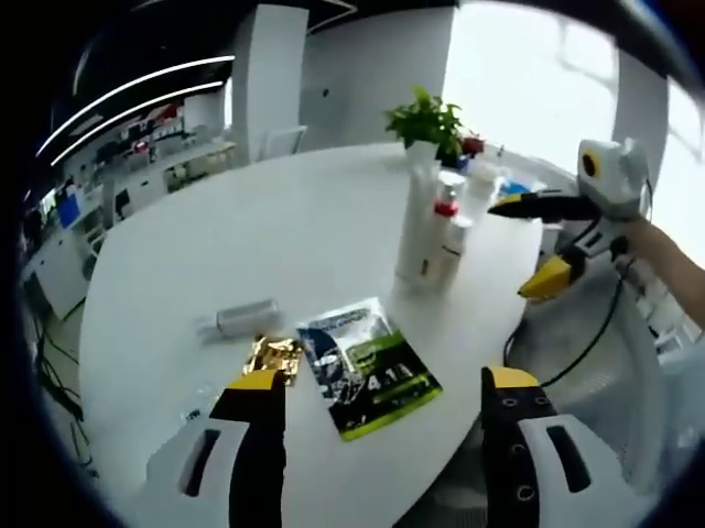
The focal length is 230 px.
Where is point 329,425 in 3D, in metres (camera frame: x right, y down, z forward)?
(-0.045, 0.148, 0.187)

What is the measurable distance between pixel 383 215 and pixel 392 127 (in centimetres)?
64.6

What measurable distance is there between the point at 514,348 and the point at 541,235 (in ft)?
1.558

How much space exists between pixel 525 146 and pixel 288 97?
104.18 inches

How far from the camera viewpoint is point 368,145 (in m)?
1.330

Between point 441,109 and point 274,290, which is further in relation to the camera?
point 441,109

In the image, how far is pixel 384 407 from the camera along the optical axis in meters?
0.205

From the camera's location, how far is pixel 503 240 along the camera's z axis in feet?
1.648

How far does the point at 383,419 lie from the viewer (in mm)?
196

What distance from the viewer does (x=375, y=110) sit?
2299 mm

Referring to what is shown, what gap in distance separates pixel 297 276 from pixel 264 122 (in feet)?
8.701

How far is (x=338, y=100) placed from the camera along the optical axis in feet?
7.894

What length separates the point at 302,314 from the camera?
292mm

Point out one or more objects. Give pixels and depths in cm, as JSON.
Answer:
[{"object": "potted plant", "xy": [427, 122], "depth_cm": 83.2}, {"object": "small pale tube", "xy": [243, 320], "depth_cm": 24.5}, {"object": "gold sachet", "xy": [272, 355], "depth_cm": 23.8}, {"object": "green-black pouch", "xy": [367, 369], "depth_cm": 23.7}]

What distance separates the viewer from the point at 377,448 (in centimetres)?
17.3

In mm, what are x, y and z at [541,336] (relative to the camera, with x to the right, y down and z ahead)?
(231, 90, 257)

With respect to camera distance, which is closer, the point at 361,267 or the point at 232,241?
the point at 361,267

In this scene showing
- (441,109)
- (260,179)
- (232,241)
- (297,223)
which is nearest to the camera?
(232,241)
